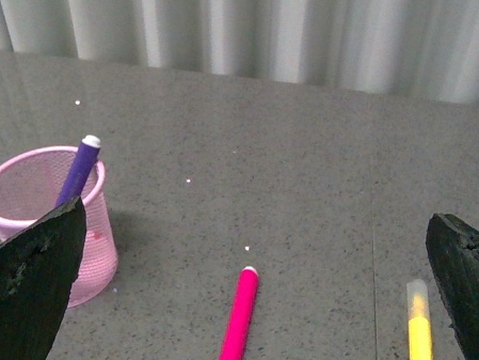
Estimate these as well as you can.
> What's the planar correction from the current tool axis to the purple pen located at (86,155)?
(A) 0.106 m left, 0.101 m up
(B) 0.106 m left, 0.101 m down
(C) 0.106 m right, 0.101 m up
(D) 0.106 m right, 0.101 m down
(B)
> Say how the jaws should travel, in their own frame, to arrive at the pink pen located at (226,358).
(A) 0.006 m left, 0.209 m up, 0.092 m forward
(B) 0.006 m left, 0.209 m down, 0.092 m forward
(B)
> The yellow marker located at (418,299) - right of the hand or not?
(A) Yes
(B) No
(A)
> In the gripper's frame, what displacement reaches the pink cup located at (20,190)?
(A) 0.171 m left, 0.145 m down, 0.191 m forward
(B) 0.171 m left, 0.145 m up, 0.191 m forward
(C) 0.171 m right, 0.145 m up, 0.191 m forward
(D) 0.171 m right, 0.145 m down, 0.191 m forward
(A)
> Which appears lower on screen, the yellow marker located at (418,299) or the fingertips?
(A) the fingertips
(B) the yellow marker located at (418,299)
(B)
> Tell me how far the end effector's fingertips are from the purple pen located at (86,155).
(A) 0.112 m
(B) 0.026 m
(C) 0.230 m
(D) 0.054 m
(C)
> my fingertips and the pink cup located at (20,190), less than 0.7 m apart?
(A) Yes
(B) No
(A)
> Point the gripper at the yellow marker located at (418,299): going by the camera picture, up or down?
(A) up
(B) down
(B)
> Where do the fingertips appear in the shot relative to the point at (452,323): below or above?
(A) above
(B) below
(A)
